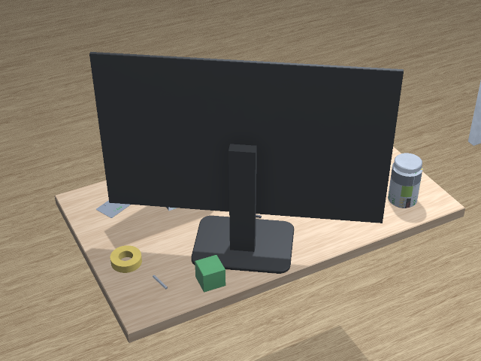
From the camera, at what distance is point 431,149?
359.6 cm

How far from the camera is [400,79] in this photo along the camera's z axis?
58.20 inches

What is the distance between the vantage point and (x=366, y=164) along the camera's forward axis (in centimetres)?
160.5

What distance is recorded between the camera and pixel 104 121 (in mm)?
1619

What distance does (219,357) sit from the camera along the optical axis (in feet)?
8.66

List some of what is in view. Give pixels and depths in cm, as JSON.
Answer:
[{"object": "jar", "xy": [405, 180], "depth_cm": 183.1}]

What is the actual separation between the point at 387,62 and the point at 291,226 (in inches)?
103.29

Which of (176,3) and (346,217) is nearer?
(346,217)

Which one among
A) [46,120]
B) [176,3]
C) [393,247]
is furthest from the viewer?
[176,3]

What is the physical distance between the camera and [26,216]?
3227 millimetres

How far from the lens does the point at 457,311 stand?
2801 millimetres

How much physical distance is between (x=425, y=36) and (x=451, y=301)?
6.842ft

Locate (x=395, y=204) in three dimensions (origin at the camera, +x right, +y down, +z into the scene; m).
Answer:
(0.371, 0.058, 1.883)

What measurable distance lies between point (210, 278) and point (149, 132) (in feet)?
1.08

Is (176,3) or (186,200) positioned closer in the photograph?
(186,200)

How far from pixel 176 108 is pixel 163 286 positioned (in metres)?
0.38

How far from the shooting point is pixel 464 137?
367.2 centimetres

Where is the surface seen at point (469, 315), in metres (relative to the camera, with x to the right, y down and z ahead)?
(0.809, 0.477, 2.787)
